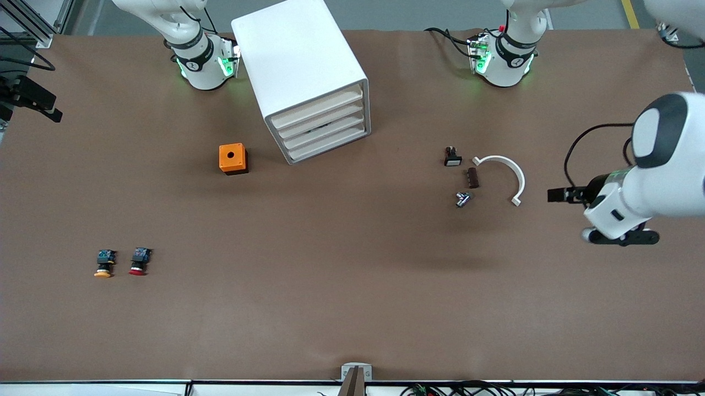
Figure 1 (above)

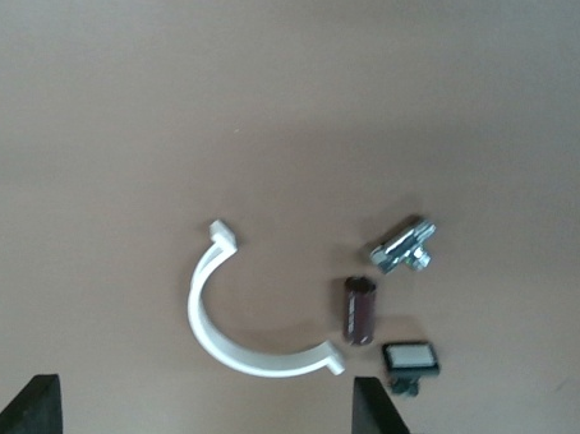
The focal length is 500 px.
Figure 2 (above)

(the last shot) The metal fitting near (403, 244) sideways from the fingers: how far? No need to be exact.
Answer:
15 centimeters right
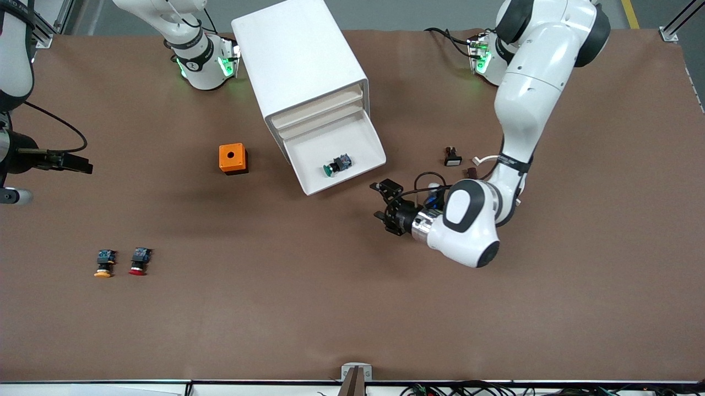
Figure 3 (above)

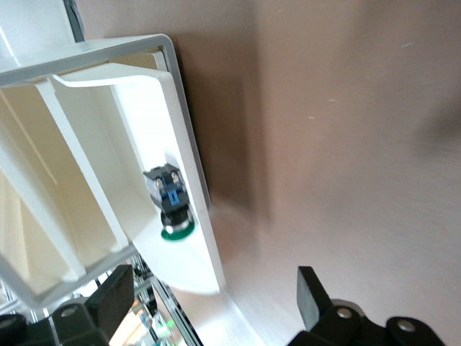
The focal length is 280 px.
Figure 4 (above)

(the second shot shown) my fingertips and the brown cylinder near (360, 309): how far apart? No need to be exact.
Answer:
31 centimeters
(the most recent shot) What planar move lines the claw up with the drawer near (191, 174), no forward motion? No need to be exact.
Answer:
3 centimeters left, then 6 centimeters up
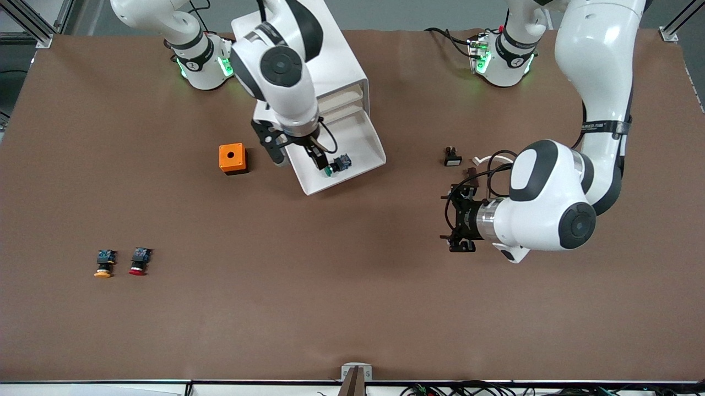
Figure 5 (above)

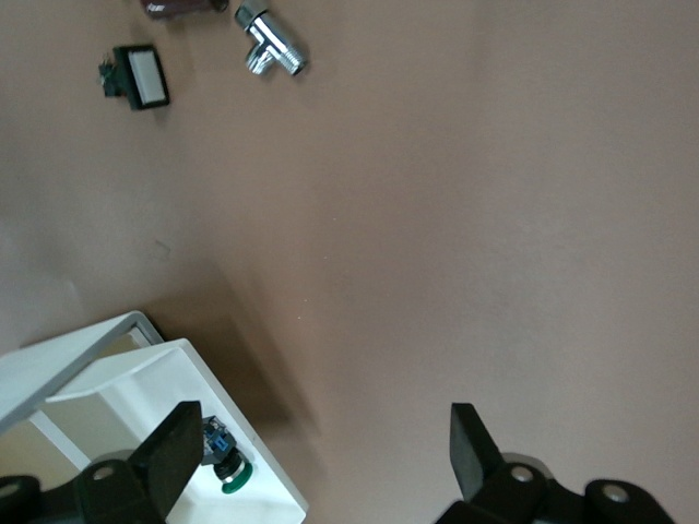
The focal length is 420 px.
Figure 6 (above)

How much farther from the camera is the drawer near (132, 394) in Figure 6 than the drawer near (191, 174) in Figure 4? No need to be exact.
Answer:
23 centimeters
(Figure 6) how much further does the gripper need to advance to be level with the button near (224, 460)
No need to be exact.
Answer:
27 centimeters
